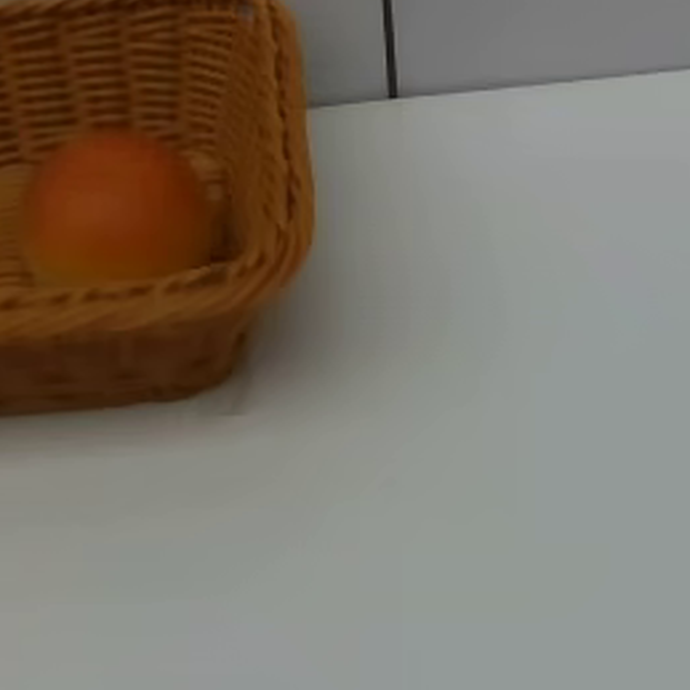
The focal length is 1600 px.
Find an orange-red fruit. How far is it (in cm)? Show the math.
Position in the image: (121, 209)
Endpoints: (25, 214), (202, 195)
Apparent size = sqrt((202 - 25)^2 + (214 - 195)^2) = 178 px
Real size ≈ 6.1 cm
Depth = focal length * real size / apparent size = 1600 * 6.1 / 178 = 54.8 cm
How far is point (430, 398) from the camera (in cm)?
54.9
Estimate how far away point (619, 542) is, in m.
0.497
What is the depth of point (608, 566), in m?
0.490
